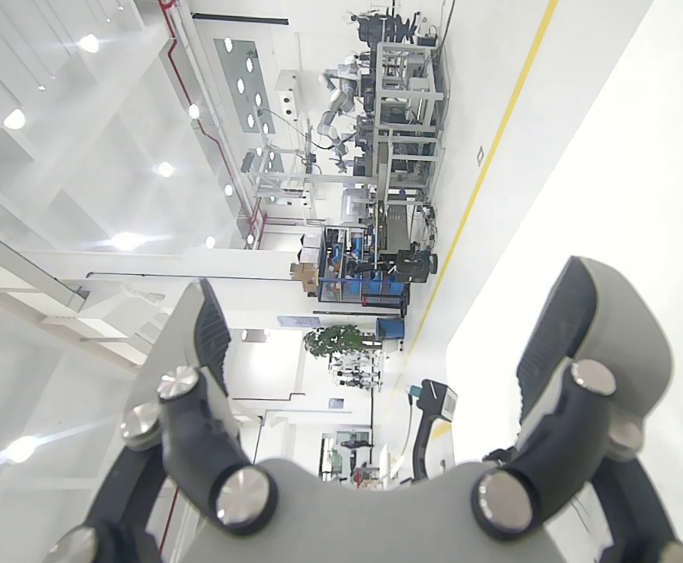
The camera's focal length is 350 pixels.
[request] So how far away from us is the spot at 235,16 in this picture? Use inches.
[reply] Somewhere near 251.0 in.
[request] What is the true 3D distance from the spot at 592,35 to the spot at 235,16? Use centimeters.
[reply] That's roughly 716.2 cm.
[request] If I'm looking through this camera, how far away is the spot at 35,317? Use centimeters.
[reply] Roughly 503.6 cm from the viewpoint.
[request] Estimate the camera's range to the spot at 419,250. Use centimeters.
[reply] It's 439.5 cm away.
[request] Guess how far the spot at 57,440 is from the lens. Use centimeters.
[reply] Around 511.5 cm.
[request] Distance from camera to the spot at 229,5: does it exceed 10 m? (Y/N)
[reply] N
